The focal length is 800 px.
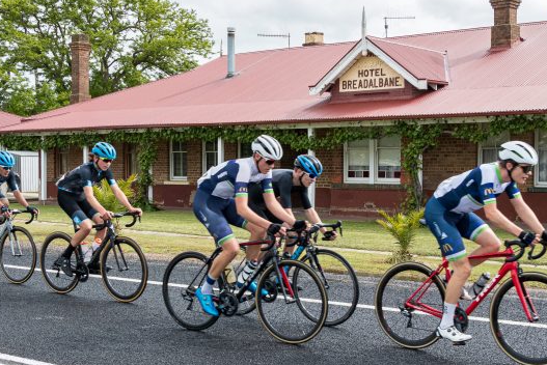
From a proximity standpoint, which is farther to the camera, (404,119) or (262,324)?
(404,119)

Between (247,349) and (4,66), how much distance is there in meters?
47.7

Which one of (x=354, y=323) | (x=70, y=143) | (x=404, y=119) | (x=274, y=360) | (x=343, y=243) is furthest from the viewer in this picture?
(x=70, y=143)

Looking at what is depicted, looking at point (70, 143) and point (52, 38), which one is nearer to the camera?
point (70, 143)

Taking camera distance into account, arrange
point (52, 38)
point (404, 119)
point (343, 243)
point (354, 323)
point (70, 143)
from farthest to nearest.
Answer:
point (52, 38) → point (70, 143) → point (404, 119) → point (343, 243) → point (354, 323)

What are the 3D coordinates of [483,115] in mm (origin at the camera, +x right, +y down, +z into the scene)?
(5188, -1657, 19718)

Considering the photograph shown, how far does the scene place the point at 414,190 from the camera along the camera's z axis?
21.6m

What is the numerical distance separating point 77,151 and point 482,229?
2662cm

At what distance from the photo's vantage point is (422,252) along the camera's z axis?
14.0 meters

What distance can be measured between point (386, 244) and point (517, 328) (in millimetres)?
9164

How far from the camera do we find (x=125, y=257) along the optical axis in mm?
8982

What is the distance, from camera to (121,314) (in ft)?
27.2

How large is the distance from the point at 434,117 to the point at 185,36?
36035mm

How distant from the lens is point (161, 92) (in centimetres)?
3197

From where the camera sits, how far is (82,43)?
36.4m

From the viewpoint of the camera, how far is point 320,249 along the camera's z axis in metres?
7.44

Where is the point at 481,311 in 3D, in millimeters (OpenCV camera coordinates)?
(2181, 1357, 8409)

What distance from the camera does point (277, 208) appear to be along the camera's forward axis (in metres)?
7.16

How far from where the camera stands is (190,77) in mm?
33420

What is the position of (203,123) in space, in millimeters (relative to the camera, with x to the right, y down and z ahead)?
(-2171, -1832, 24956)

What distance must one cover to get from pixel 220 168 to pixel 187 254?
3.09 feet

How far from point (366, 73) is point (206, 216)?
671 inches

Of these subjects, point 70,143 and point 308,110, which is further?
point 70,143
